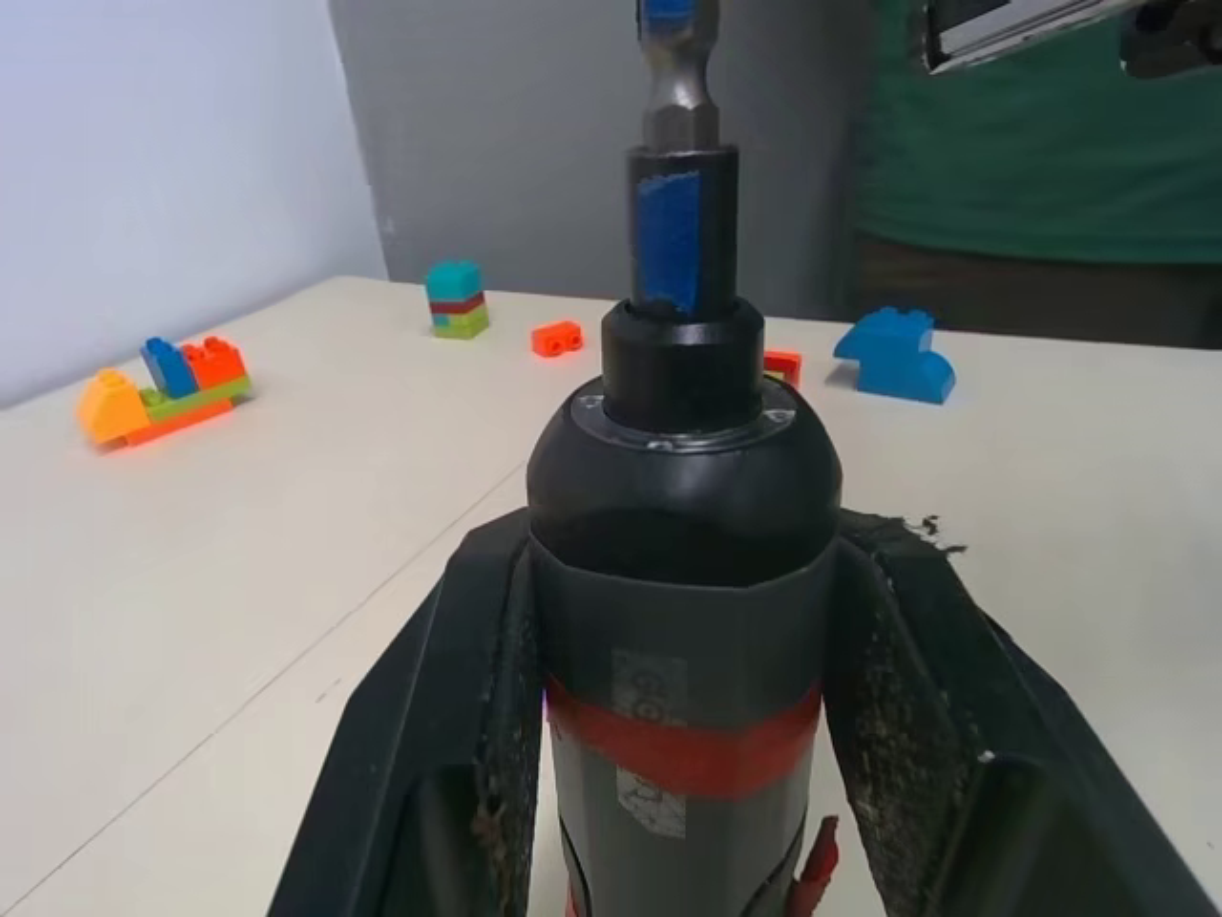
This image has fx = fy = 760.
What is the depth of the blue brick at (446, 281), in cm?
56.3
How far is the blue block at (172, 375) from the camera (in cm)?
47.9
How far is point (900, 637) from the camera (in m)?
0.07
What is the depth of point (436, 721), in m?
0.06
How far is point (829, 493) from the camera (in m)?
0.07
